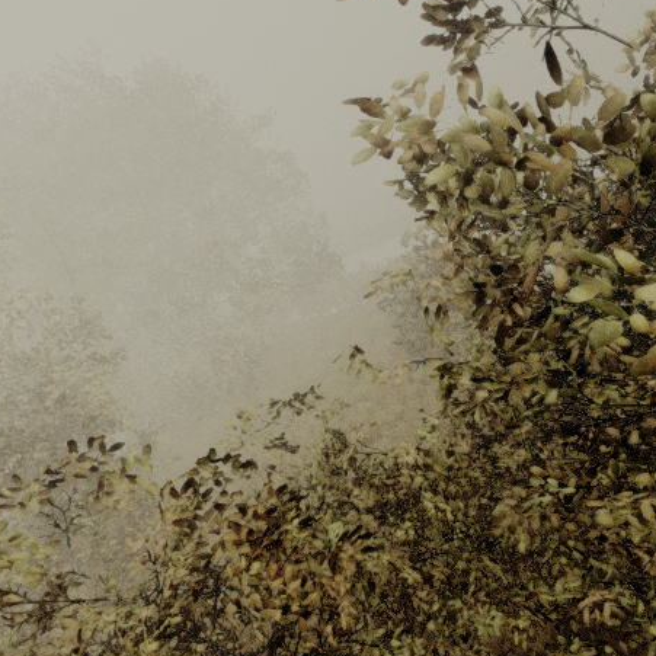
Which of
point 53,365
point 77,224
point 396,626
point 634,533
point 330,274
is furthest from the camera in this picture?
point 330,274

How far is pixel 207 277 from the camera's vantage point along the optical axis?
888 inches

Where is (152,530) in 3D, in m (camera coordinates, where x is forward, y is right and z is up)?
(10.76, -3.87, -4.56)

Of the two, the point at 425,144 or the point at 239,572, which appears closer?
the point at 425,144

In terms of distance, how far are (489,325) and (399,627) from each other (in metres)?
2.75

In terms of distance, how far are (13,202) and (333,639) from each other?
2060 centimetres

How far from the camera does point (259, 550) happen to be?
3.22 metres

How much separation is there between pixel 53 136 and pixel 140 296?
23.3ft

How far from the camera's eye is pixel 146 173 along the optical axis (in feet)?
72.4

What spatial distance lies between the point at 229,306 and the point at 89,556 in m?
33.2

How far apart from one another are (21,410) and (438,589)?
32.7ft

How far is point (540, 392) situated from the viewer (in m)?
3.69

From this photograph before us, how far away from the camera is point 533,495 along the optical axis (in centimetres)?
332

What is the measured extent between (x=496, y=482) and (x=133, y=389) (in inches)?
618

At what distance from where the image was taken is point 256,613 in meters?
2.89

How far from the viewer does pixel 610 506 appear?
279 cm

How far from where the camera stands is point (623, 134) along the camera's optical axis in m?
1.64

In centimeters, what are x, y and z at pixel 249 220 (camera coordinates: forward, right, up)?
(2821, -437, 619)

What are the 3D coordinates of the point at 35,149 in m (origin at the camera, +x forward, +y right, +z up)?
(20.59, -11.53, 7.10)

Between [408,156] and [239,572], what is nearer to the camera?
[408,156]

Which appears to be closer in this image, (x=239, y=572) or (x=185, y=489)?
(x=185, y=489)

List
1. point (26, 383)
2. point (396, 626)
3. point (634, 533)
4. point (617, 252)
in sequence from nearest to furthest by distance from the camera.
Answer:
1. point (617, 252)
2. point (634, 533)
3. point (396, 626)
4. point (26, 383)

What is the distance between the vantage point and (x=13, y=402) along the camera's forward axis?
10739 millimetres
